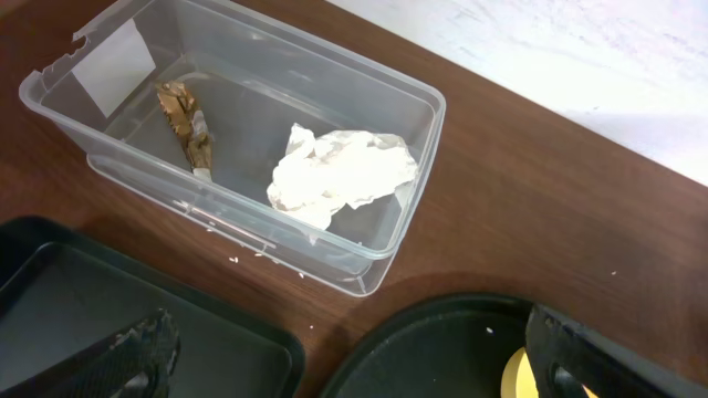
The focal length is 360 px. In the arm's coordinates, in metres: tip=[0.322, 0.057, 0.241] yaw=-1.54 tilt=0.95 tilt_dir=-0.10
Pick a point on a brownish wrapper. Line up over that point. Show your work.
Brownish wrapper: pixel (183, 112)
Where the gripper would land: (305, 367)
Gap right in the picture ~ -0.148 m
Gap up in the picture ~ 0.248 m
Picture right, in the arm's axes = (cos(yaw), sin(yaw)) = (cos(-1.54), sin(-1.54)) = (0.031, -1.000)
Picture up, in the arm's axes = (-sin(yaw), cos(yaw)) = (1.000, 0.031)
Move = gap right * picture right + gap up * picture up = -0.148 * (0.031, -1.000) + 0.248 * (1.000, 0.031) = (0.243, 0.156) m
Target = tip + move = (0.322, 0.057) + (0.243, 0.156) = (0.565, 0.213) m
Distance to move = sqrt(0.243**2 + 0.156**2) = 0.289 m
Lined up before the move (within 0.02 m)? 0.289 >= 0.02, so no
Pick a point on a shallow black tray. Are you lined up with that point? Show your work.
Shallow black tray: pixel (80, 291)
Where the gripper would land: (305, 367)
Gap right in the picture ~ -0.198 m
Gap up in the picture ~ 0.057 m
Picture right, in the arm's axes = (cos(yaw), sin(yaw)) = (cos(-1.54), sin(-1.54)) = (0.031, -1.000)
Picture up, in the arm's axes = (-sin(yaw), cos(yaw)) = (1.000, 0.031)
Move = gap right * picture right + gap up * picture up = -0.198 * (0.031, -1.000) + 0.057 * (1.000, 0.031) = (0.051, 0.200) m
Target = tip + move = (0.322, 0.057) + (0.051, 0.200) = (0.373, 0.257) m
Distance to move = sqrt(0.051**2 + 0.200**2) = 0.206 m
Lined up (within 0.02 m)? 0.206 >= 0.02, so no
